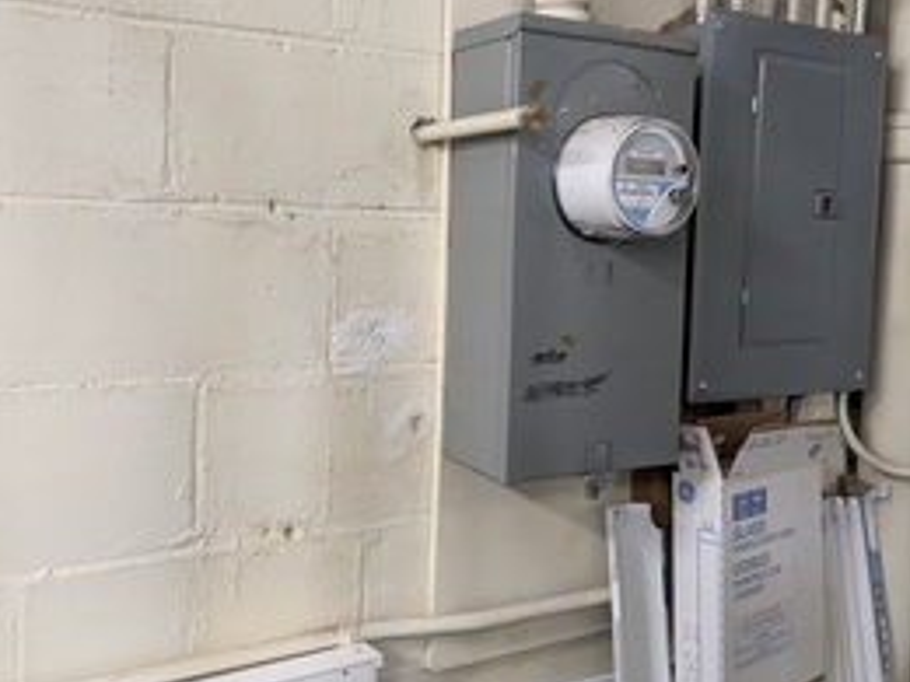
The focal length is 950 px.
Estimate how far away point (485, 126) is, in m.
1.094
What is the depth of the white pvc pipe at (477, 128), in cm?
110.5
